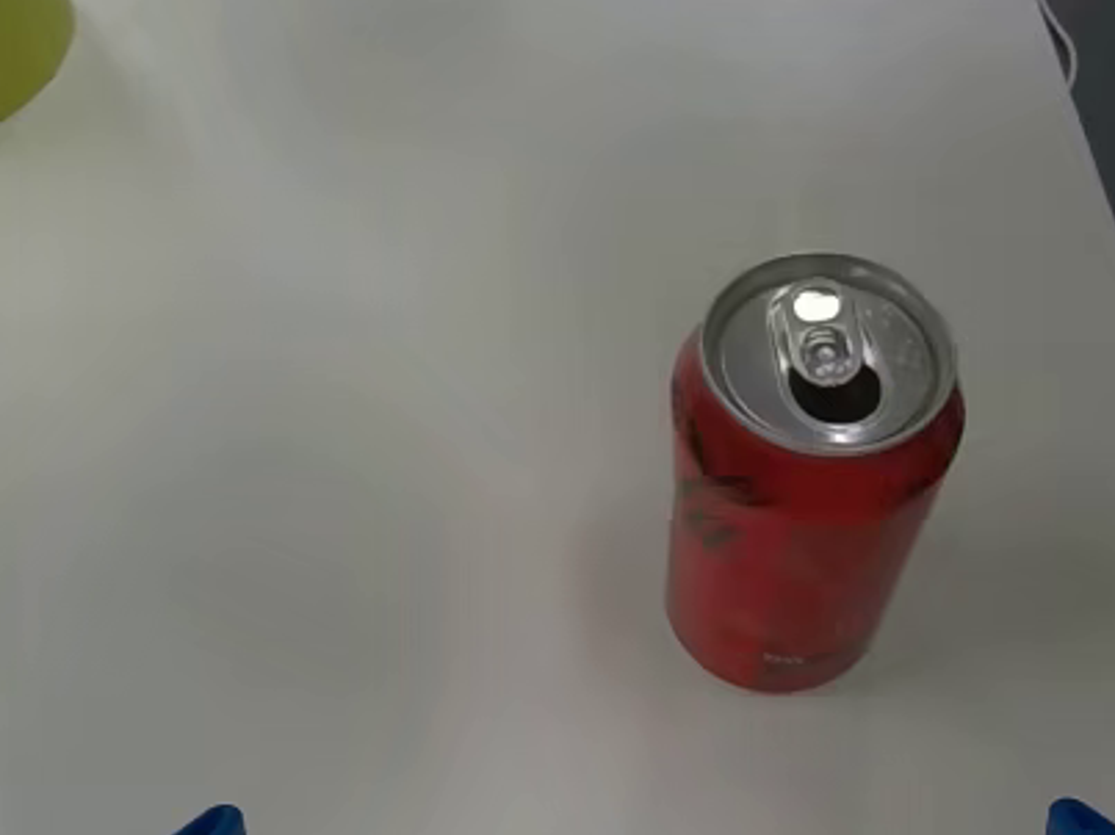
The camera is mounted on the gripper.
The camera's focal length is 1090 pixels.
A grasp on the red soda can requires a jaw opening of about 5.9 cm.
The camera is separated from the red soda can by 23.0 cm.
